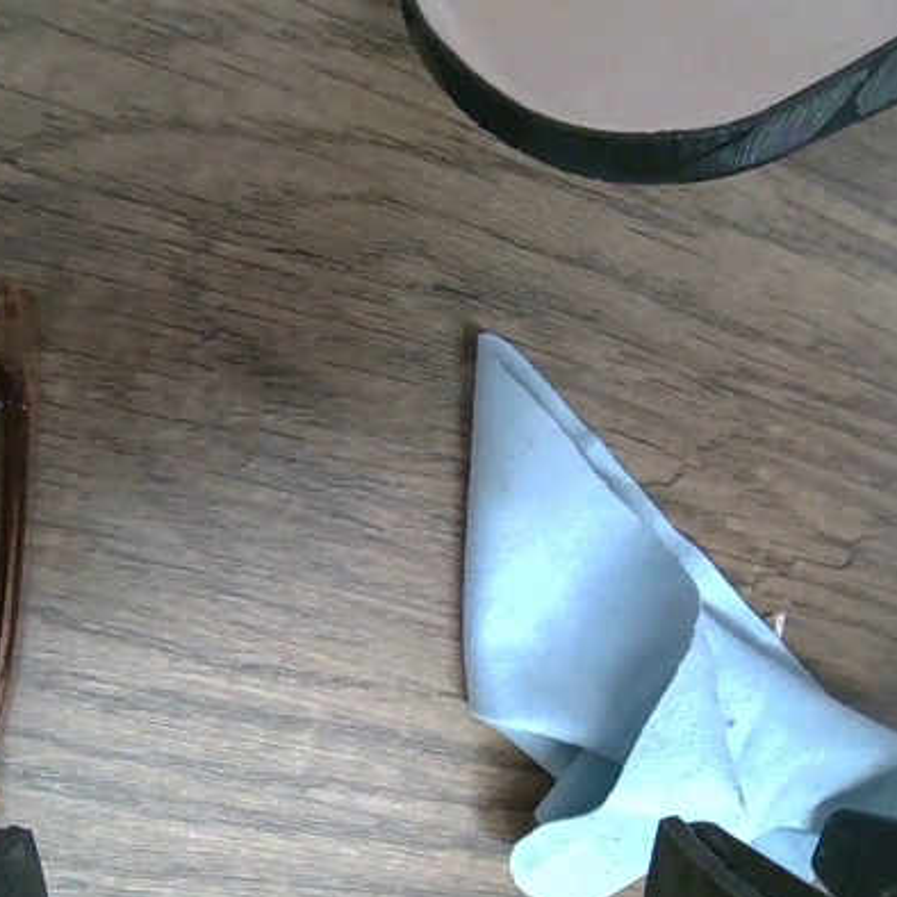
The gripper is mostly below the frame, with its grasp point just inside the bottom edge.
Along the tool's pointing axis, how far past the tip is the cloth at (622, 665)? Give it in mm.
55
is the gripper right of the cloth at (622, 665)
no
